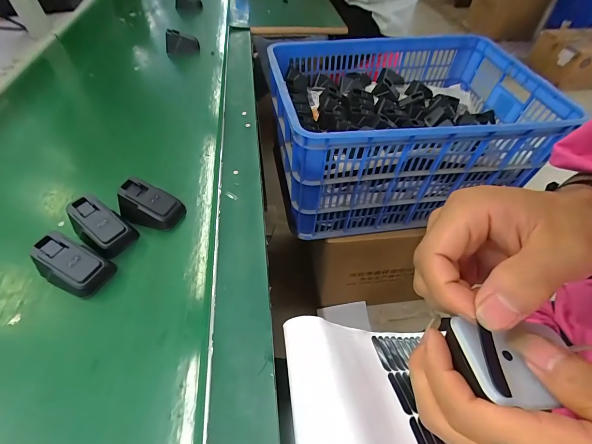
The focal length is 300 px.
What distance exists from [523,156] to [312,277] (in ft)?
2.177

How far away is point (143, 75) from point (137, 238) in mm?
604

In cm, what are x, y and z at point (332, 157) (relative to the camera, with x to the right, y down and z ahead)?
(6.8, -12.1, 56.4)

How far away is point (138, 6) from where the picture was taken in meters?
1.201

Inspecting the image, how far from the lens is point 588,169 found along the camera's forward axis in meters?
0.303

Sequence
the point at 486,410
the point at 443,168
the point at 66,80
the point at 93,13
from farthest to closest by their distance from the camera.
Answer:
the point at 93,13, the point at 66,80, the point at 443,168, the point at 486,410

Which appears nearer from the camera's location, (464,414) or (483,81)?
(464,414)

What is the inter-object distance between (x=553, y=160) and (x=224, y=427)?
0.397 meters

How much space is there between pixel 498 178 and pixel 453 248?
65.7 centimetres

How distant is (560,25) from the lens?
6.582 feet

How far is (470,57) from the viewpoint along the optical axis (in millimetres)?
812

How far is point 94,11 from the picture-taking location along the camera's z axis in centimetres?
90.9

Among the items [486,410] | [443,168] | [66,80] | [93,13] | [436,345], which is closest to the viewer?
[486,410]

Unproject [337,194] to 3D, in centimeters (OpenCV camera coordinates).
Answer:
(9.0, -5.9, 65.2)

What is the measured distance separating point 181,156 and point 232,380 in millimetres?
844

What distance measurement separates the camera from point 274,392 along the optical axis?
23.8 cm

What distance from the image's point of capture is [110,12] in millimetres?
963

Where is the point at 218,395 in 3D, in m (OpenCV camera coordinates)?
(-0.061, 0.136, 0.238)

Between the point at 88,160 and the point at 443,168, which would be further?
the point at 88,160

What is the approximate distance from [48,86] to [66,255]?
73.9cm

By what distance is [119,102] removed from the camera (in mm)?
836

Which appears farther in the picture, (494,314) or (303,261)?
(303,261)

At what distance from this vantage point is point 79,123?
0.853m
